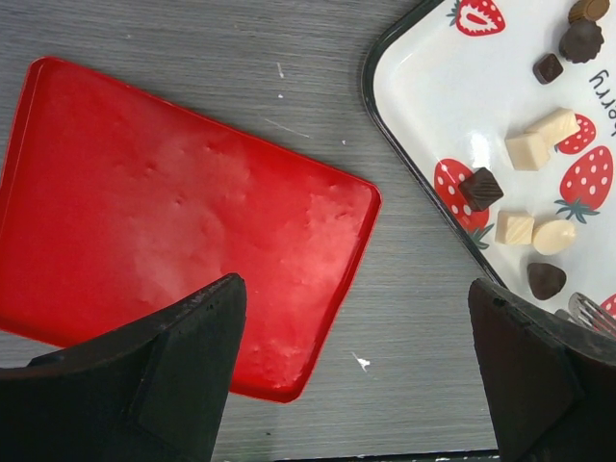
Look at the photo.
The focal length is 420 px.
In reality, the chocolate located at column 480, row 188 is 0.026 m wide.
